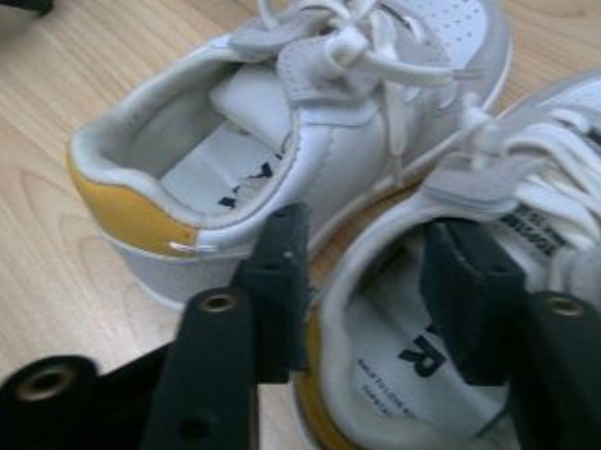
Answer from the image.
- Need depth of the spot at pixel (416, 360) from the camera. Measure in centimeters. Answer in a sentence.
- Relative to the camera, the spot at pixel (416, 360) sits at a depth of 11.2 centimeters.
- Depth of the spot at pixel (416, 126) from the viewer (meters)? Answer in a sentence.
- The spot at pixel (416, 126) lies at roughly 0.126 meters from the camera.
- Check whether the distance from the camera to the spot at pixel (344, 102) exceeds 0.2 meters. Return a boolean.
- false
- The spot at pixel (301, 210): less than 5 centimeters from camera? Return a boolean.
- false
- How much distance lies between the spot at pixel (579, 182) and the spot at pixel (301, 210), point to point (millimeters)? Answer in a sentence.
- The distance separating the spot at pixel (579, 182) and the spot at pixel (301, 210) is roughly 59 millimeters.
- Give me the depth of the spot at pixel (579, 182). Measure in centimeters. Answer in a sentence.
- The distance between the lens and the spot at pixel (579, 182) is 8.1 centimeters.
